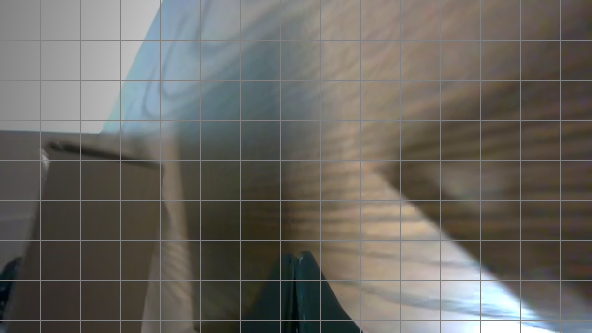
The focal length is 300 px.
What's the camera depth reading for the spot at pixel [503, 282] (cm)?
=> Approximately 9.0 cm
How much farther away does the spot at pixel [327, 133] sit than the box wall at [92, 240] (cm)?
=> Approximately 3.7 cm
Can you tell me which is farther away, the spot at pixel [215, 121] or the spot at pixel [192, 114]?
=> The spot at pixel [192, 114]
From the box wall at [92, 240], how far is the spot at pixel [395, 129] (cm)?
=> Approximately 11.9 cm
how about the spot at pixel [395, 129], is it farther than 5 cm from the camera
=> Yes
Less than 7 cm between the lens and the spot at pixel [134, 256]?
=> No
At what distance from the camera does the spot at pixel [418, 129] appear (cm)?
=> Approximately 10.9 cm
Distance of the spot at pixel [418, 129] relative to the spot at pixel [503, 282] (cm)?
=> Approximately 5.5 cm
